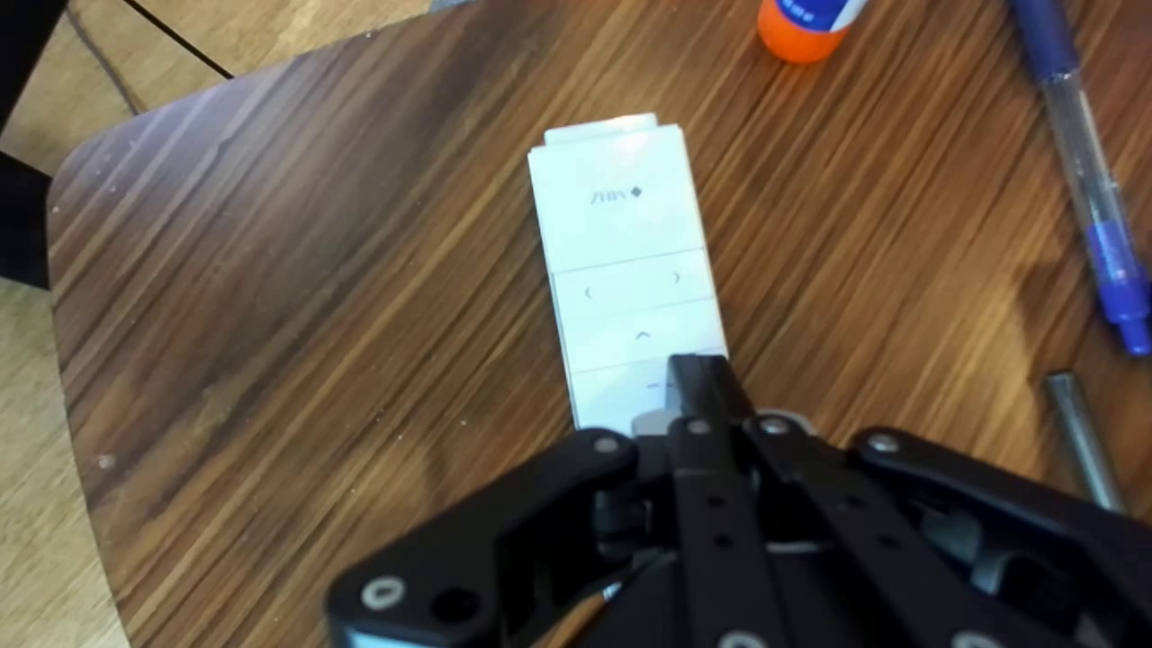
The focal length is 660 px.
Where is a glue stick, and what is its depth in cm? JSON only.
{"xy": [802, 25], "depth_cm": 18.6}
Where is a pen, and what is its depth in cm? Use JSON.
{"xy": [1121, 275], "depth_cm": 18.6}
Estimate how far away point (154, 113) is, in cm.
20.1
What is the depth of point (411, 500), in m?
0.18
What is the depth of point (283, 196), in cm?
19.7
